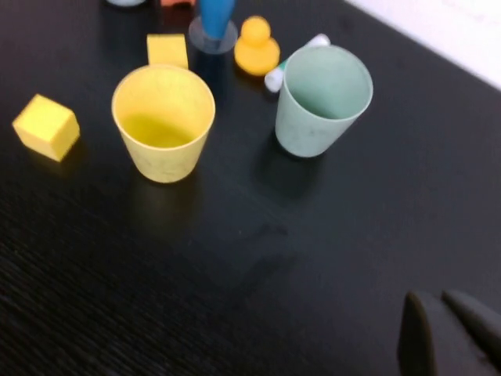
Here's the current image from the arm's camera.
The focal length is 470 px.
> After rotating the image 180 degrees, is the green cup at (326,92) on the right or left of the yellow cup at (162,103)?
Left.
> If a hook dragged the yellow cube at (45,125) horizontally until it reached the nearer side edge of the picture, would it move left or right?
Left.
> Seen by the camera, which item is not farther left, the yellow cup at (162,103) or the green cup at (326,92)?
The green cup.
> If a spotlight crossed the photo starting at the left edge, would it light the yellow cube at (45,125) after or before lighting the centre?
Before.
